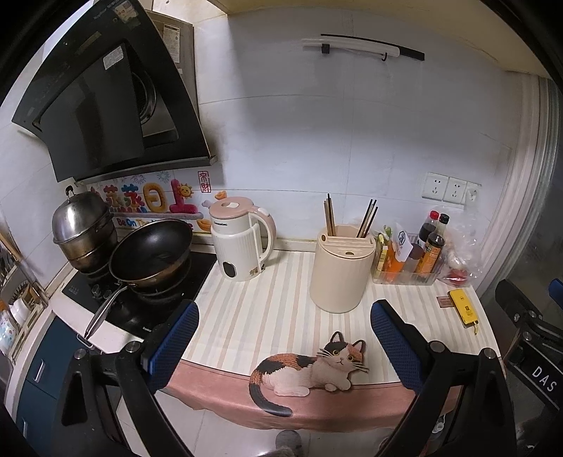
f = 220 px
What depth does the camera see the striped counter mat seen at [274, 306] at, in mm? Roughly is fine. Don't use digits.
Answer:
five hundred eighty-five millimetres
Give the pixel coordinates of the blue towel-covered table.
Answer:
not in frame
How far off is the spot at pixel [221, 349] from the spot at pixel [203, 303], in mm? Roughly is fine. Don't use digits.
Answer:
one hundred sixty-five millimetres
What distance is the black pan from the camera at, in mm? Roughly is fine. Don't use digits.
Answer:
six hundred eighty-one millimetres
